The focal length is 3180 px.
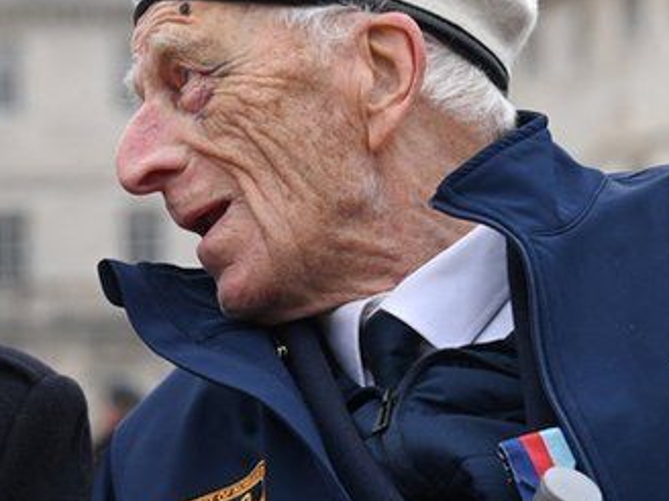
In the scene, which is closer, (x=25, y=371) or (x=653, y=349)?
(x=653, y=349)

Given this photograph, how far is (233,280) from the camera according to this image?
383cm

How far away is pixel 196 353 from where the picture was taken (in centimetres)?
374

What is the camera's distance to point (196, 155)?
388cm

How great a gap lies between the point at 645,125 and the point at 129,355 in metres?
10.2

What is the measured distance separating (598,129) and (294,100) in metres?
49.3

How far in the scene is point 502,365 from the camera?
3.65 meters

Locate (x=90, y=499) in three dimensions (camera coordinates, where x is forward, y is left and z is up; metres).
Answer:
(4.12, 0.32, -0.32)

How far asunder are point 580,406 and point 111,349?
52924 millimetres

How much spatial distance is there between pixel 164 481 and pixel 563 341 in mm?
588

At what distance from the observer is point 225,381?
3.64 metres

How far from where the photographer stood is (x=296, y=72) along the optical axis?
3851 mm

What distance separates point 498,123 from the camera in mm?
3945

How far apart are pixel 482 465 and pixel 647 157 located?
48876mm

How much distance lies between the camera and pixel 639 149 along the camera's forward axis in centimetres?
5177

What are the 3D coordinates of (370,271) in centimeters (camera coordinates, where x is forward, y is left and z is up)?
(384, -4, -3)

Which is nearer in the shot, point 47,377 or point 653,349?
point 653,349

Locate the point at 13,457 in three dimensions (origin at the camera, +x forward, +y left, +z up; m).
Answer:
(3.99, 0.40, -0.26)

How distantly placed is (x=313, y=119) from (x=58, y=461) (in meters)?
0.58

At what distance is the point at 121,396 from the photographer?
13675mm
